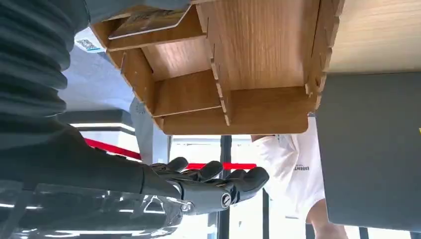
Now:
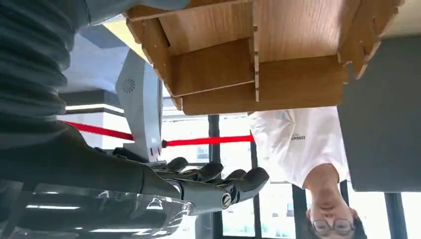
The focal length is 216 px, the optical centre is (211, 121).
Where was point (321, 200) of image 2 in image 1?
[324, 237]
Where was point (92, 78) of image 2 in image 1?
[112, 99]
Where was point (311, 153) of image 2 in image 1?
[315, 186]
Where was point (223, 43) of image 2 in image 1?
[199, 71]
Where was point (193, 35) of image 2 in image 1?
[171, 64]
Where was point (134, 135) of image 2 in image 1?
[142, 154]
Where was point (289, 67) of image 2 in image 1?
[260, 95]
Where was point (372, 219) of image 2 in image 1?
out of view
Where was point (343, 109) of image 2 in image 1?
[324, 139]
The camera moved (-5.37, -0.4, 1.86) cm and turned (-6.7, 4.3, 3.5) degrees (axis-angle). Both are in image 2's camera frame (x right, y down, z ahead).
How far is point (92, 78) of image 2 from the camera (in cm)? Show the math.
In image 1: (112, 99)
Lens distortion: small
Without the rotation = (112, 99) rotated by (6.7, -4.3, -3.5) degrees = (88, 79)
Disparity in x = 88 - 92 = -4 px, too small to triangulate
Depth by eye ~ 258.9 cm
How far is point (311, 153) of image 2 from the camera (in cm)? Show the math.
In image 1: (315, 186)
Lens distortion: small
Without the rotation = (315, 186) rotated by (6.7, -4.3, -3.5) degrees = (296, 152)
Disparity in x = 296 - 311 = -15 px
Pixels from centre = 296 - 211 = 85 px
Depth = (focal length * move right - pixels from centre * move ahead) / disparity = (216 * (-5.37) - 85 * 1.86) / (-15) = (-1159.92 - 158.1) / (-15) = -1318.02 / (-15) = 87.9 cm
